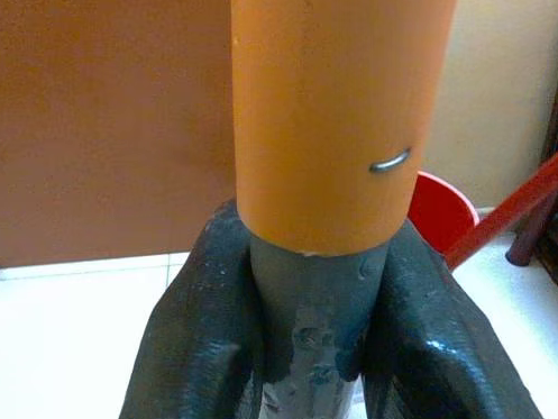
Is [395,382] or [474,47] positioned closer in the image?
[395,382]

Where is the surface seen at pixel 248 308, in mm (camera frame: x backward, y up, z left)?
(-66, -14, 4)

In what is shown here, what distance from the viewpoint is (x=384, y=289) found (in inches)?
2.71

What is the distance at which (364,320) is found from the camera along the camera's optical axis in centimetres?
7.1

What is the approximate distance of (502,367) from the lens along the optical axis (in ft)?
0.195

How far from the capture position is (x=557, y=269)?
1.006m

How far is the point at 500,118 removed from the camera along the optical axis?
937mm

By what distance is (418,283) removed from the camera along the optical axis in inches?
2.63

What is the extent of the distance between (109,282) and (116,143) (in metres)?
0.340

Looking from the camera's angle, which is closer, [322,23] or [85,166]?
[322,23]

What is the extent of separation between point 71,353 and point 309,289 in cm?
97.1

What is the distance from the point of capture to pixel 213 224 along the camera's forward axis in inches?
3.05

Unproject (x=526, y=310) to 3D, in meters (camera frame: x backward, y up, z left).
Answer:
(-0.976, -0.211, -0.517)

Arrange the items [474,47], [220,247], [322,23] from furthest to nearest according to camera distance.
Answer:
[474,47], [220,247], [322,23]

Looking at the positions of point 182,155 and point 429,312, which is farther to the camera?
point 182,155

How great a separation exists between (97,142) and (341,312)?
889 mm

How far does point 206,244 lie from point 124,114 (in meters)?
0.832

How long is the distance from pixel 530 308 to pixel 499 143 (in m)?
0.355

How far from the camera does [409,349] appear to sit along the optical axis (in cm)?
6.1

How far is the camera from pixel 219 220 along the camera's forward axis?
0.077m

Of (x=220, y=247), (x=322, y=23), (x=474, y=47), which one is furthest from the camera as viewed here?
(x=474, y=47)

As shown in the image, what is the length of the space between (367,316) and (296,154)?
3.0 centimetres

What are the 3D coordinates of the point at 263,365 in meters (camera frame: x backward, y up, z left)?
(-0.079, -0.027, 0.003)
